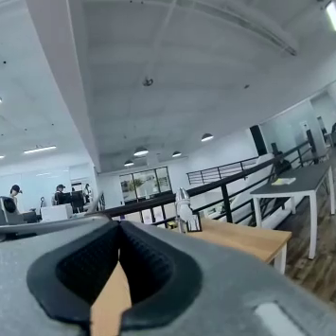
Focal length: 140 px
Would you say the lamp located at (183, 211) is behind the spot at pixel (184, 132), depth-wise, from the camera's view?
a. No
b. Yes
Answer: a.
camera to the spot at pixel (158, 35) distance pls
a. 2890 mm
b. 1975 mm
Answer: b.
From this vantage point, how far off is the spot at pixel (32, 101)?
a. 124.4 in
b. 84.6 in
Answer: b.
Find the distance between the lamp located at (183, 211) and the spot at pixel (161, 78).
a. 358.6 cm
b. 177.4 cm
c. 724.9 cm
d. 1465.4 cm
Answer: a.
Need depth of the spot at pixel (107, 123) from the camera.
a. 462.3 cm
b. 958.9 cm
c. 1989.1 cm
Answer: a.
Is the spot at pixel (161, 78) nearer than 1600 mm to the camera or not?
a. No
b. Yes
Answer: a.
